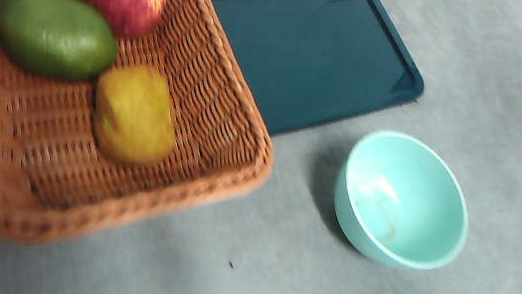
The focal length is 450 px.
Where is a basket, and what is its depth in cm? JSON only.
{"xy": [233, 155], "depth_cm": 34.6}
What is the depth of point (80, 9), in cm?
31.5
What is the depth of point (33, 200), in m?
0.304
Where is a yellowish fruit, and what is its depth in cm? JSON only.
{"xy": [135, 113], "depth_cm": 30.7}
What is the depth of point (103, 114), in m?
0.306
